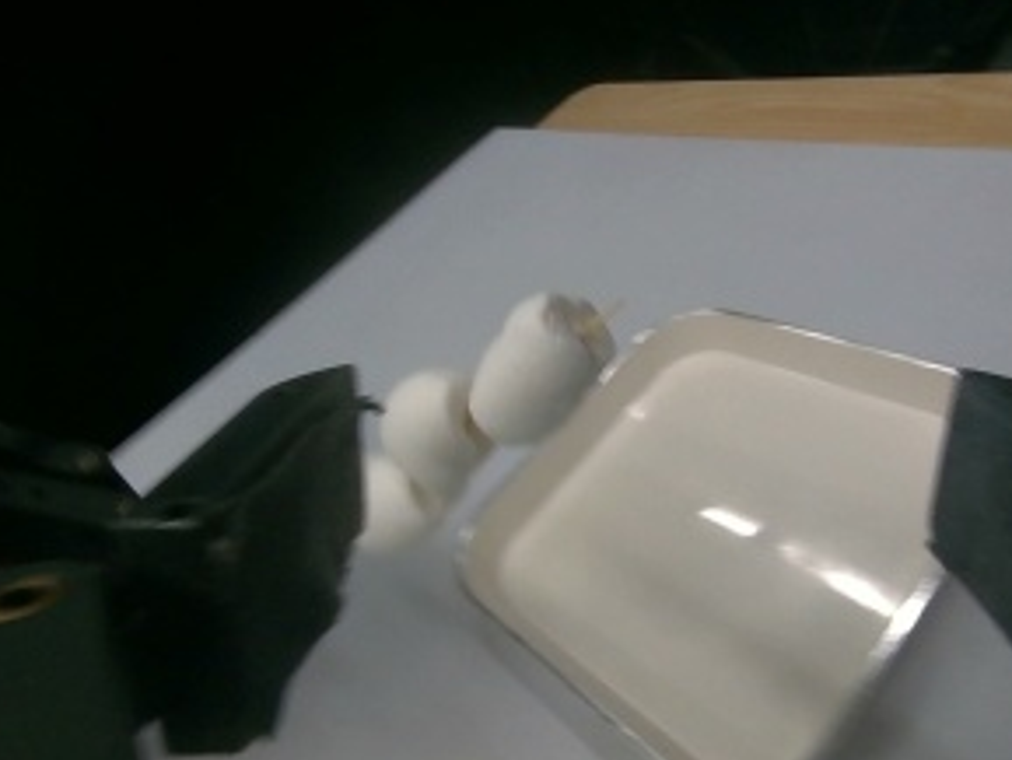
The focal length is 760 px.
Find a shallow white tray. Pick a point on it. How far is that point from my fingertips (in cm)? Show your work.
Where the fingertips would meet: pixel (633, 415), depth ≈ 11.2 cm
Shallow white tray: pixel (702, 562), depth ≈ 25.4 cm
Ahead = object depth - fingertip depth = 25.4 - 11.2 = 14.2 cm
Right of the fingertips ≈ 3.4 cm
Down from the fingertips ≈ 5.7 cm
Distance = √(ahead² + right² + down²) = √(14.2² + 3.4² + 5.7²) = 15.7 cm
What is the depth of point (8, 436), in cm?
19.2
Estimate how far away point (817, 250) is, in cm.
34.4
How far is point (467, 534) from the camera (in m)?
0.29
